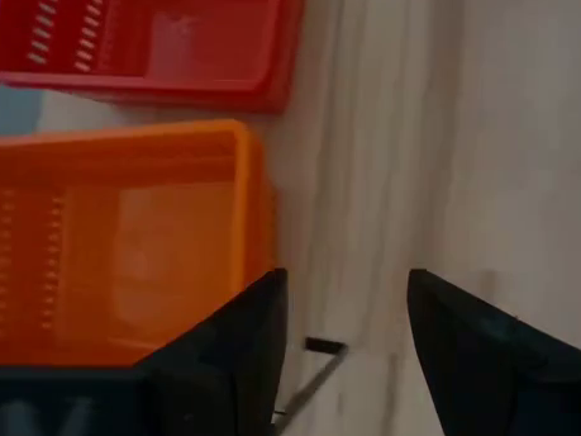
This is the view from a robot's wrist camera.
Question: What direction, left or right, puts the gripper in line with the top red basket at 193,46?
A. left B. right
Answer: A

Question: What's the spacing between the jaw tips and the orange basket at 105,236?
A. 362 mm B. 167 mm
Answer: A

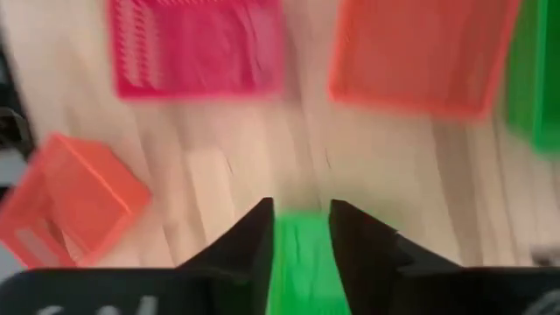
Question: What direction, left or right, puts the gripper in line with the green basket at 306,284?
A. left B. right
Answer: B

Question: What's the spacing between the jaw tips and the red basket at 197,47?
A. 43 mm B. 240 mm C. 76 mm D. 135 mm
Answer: B

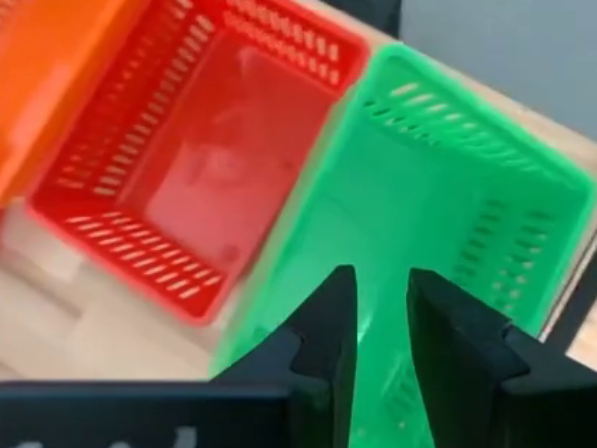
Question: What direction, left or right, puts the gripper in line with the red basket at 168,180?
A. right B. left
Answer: B

